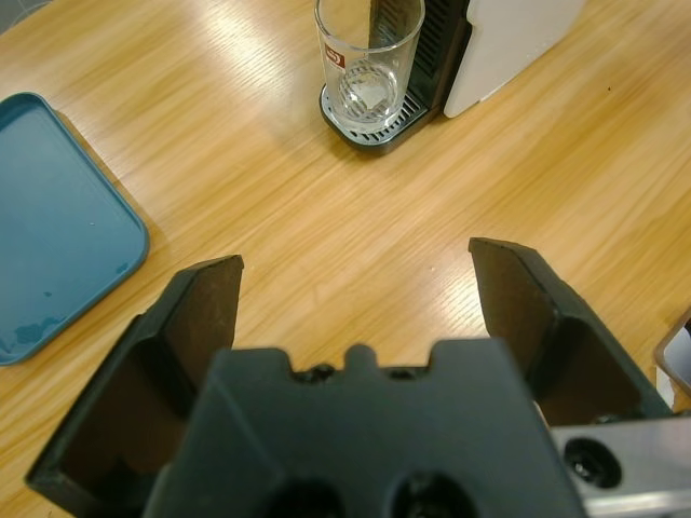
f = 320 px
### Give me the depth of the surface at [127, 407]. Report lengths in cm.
Estimated at 6.8 cm.

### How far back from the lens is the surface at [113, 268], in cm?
The surface at [113, 268] sits about 27.8 cm away.

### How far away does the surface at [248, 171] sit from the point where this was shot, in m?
Somewhere near 0.301 m.

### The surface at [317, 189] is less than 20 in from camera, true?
yes

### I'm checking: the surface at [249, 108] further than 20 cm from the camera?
yes

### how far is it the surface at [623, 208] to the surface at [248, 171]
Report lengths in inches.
Around 13.9 in, point to point.

